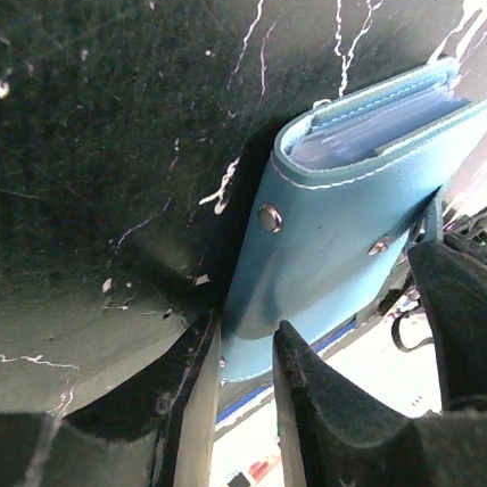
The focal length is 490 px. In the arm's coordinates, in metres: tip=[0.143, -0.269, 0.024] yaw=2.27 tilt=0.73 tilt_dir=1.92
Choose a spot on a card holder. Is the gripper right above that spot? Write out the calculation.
Card holder: pixel (364, 158)
Spot straight below the gripper: (242, 319)
Error right in the picture ≈ 0.030 m
Error up in the picture ≈ 0.058 m
Picture right, in the arm's axes = (cos(yaw), sin(yaw)) = (cos(2.27), sin(2.27)) = (-0.644, 0.765)
Picture up, in the arm's axes = (-sin(yaw), cos(yaw)) = (-0.765, -0.644)
Move = error right * picture right + error up * picture up = 0.030 * (-0.644, 0.765) + 0.058 * (-0.765, -0.644) = (-0.064, -0.014) m
Target = tip + move = (0.143, -0.269) + (-0.064, -0.014) = (0.079, -0.283) m
Distance to move = sqrt((-0.064)^2 + (-0.014)^2) = 0.066 m
Lined up (within 0.02 m)? 0.066 >= 0.02, so no
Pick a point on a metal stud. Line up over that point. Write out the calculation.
Metal stud: pixel (271, 221)
Spot straight below the gripper: (242, 319)
Error right in the picture ≈ 0.007 m
Error up in the picture ≈ 0.052 m
Picture right, in the arm's axes = (cos(yaw), sin(yaw)) = (cos(2.27), sin(2.27)) = (-0.644, 0.765)
Picture up, in the arm's axes = (-sin(yaw), cos(yaw)) = (-0.765, -0.644)
Move = error right * picture right + error up * picture up = 0.007 * (-0.644, 0.765) + 0.052 * (-0.765, -0.644) = (-0.044, -0.028) m
Target = tip + move = (0.143, -0.269) + (-0.044, -0.028) = (0.099, -0.297) m
Distance to move = sqrt((-0.044)^2 + (-0.028)^2) = 0.052 m
Lined up to begin with (within 0.02 m)? 0.052 >= 0.02, so no
